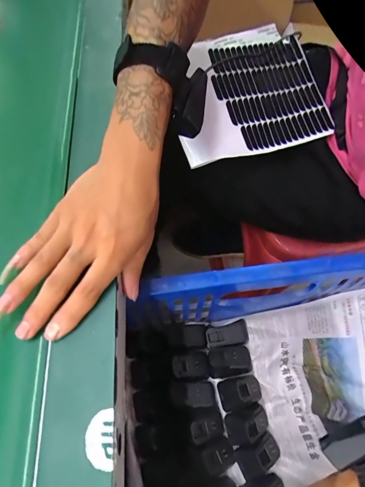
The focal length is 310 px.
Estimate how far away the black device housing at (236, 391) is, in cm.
48.2
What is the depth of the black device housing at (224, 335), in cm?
51.8
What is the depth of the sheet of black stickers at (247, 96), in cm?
43.9
